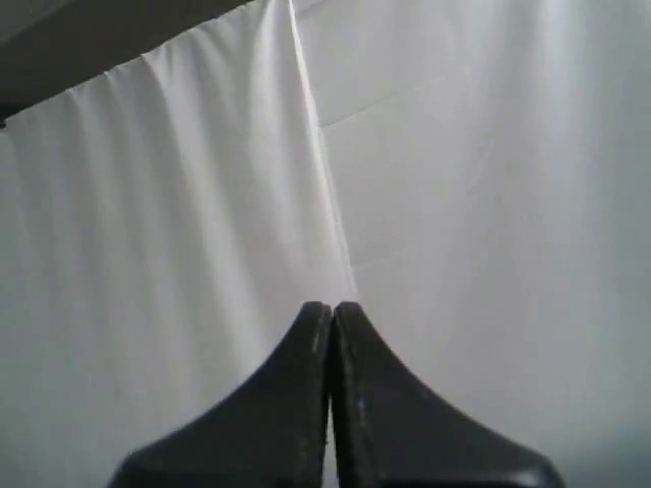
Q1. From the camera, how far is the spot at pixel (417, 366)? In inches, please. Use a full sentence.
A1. The z-distance from the camera to the spot at pixel (417, 366) is 32.3 inches.

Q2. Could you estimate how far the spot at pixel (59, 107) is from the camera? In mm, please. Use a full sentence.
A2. From the lens, the spot at pixel (59, 107) is about 973 millimeters away.

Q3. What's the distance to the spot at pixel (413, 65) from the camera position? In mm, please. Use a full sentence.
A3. From where the picture was taken, the spot at pixel (413, 65) is about 775 millimeters away.

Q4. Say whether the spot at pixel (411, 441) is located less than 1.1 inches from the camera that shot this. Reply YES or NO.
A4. NO

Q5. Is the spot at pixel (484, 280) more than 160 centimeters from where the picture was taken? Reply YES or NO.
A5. NO

